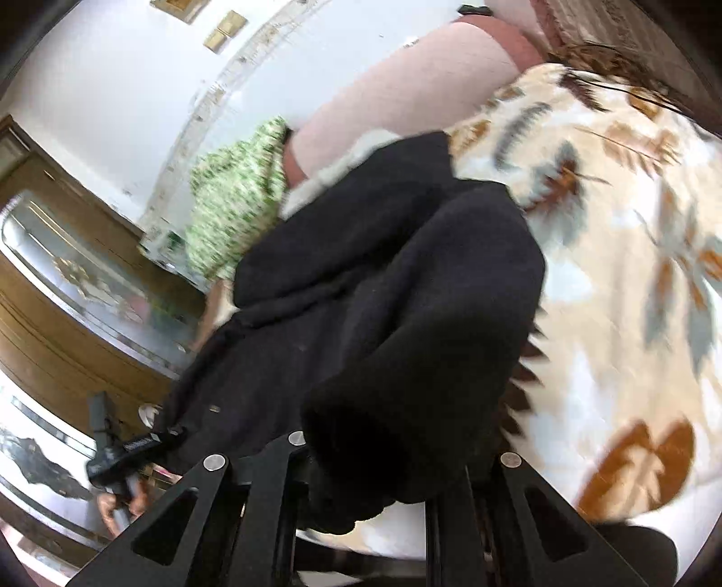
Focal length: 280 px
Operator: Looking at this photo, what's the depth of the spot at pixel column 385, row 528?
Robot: 7 inches.
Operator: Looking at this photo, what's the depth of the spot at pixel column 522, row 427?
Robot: 6 inches.
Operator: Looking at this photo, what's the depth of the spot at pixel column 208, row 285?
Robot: 46 inches.
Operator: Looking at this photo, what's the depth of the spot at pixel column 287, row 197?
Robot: 24 inches.
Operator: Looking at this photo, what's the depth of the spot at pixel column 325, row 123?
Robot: 24 inches.
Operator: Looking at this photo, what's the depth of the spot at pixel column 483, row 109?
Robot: 17 inches.
